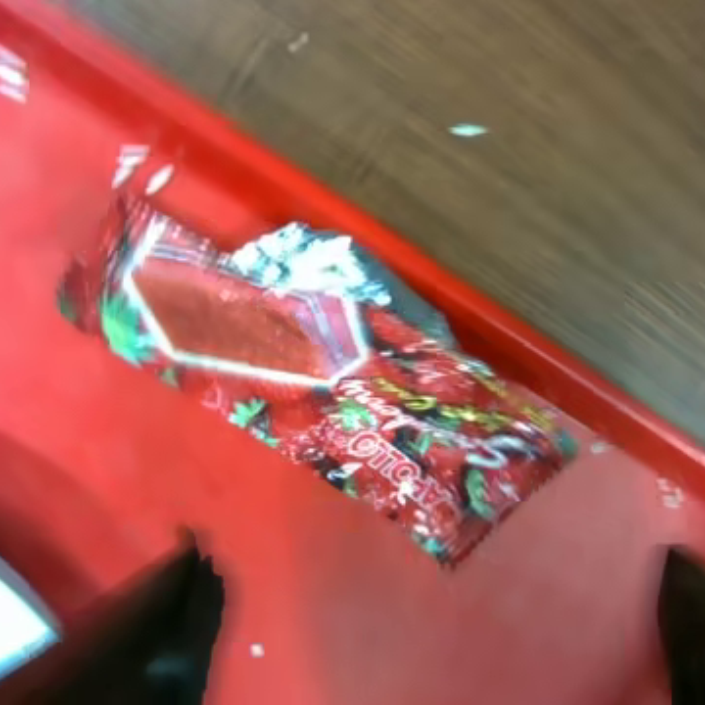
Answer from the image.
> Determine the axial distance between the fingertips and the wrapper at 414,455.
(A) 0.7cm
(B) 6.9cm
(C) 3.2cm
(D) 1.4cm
(B)
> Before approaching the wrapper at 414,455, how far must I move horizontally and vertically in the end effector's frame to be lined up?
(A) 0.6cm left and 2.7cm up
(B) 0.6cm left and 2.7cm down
(B)
